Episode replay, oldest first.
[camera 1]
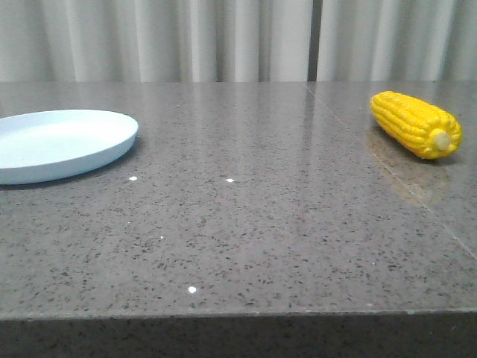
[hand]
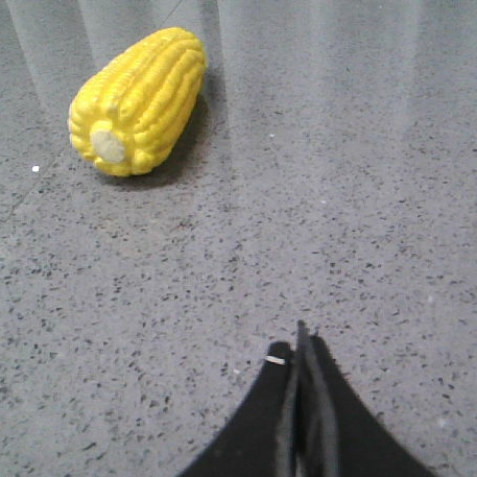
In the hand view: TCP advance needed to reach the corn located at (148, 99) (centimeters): 16.4
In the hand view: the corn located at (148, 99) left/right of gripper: left
